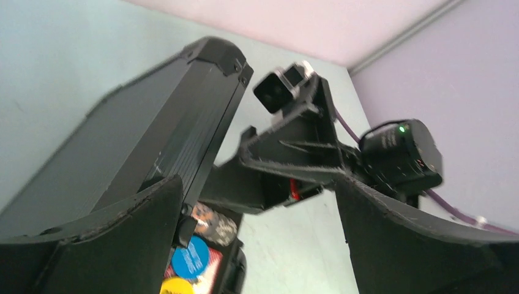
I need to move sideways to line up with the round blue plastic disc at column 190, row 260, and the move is 8.6 cm left.
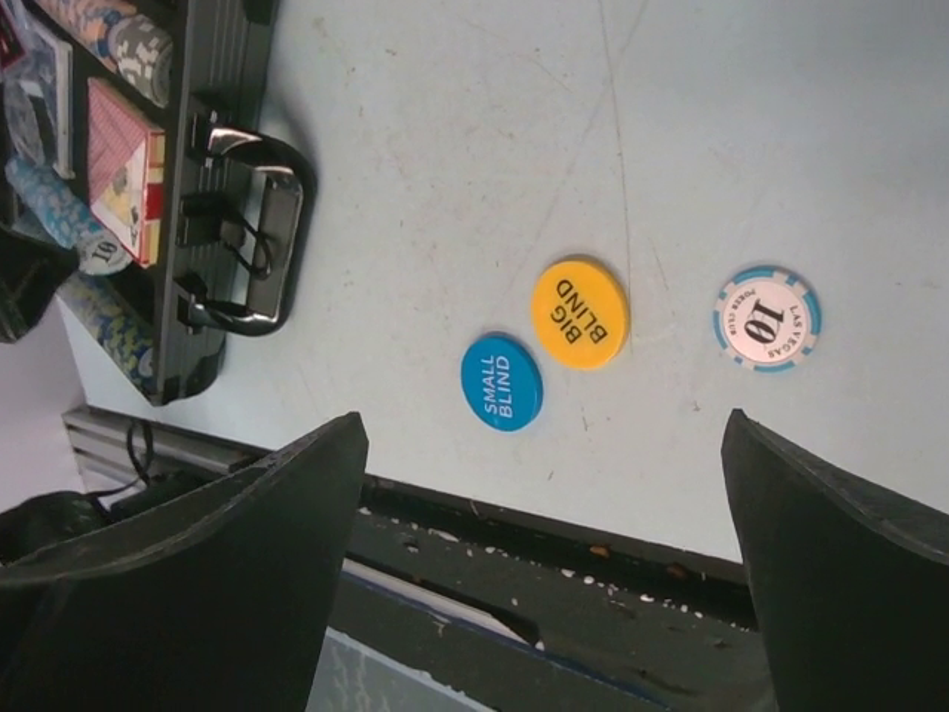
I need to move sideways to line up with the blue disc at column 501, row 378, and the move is 2.1 cm left.
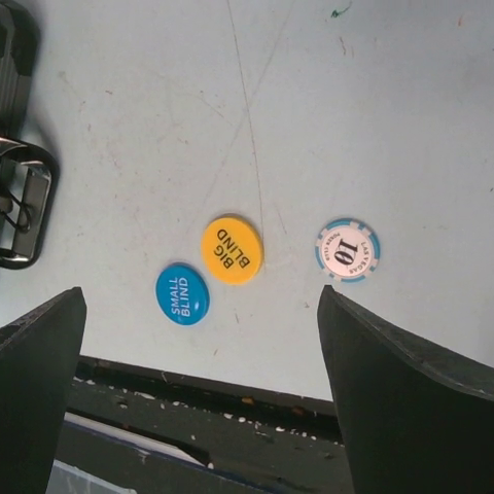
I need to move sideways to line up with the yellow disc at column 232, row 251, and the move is 2.2 cm right.
